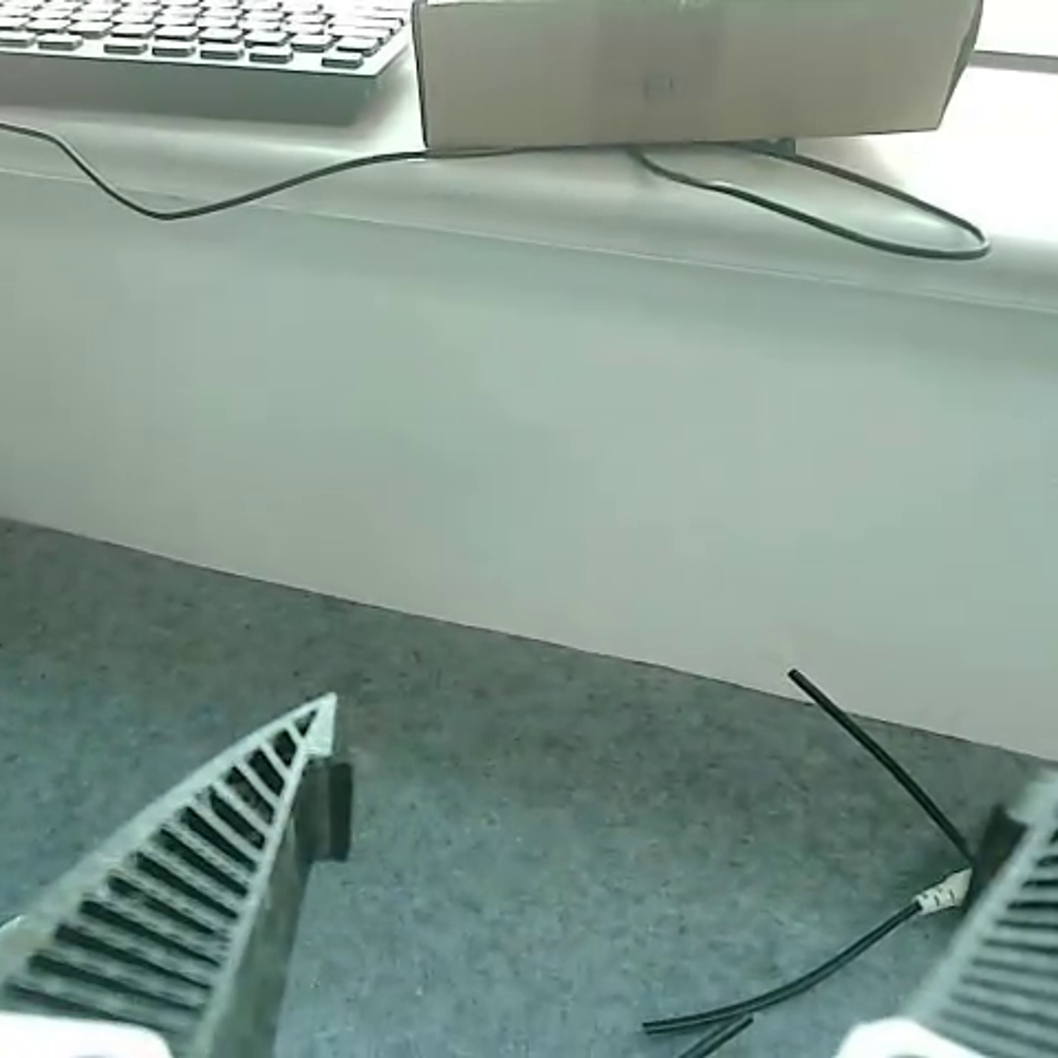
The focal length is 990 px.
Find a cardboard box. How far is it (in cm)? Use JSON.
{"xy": [512, 71], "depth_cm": 34.8}
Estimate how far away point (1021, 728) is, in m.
0.48
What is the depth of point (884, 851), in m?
0.46
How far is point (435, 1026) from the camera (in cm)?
39.6
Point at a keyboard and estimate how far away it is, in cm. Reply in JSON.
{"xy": [258, 60], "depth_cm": 38.6}
